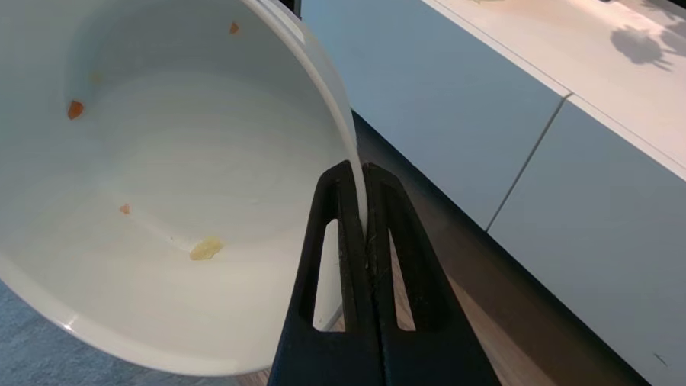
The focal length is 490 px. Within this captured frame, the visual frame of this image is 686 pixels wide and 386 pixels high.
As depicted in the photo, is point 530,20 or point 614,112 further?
point 530,20

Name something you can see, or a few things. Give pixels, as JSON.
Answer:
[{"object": "dish", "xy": [135, 149]}]

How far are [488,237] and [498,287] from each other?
0.11 metres

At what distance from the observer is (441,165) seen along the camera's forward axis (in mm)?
885

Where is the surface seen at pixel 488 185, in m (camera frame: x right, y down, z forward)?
(0.236, -0.012, 0.810)

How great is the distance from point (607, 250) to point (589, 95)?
0.698 feet

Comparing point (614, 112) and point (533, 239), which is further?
point (533, 239)

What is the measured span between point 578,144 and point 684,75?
20.2 cm

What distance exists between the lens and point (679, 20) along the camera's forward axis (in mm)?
801

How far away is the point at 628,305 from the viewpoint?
2.280 ft

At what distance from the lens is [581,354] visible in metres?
0.87

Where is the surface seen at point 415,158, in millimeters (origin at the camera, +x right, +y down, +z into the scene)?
(135, -66, 942)

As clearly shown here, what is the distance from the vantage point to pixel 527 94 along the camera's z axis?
68.1 cm

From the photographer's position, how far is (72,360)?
736mm

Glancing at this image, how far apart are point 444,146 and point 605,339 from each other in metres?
0.39

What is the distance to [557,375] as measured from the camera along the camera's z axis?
32.96 inches

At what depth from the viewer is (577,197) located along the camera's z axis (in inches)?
27.02
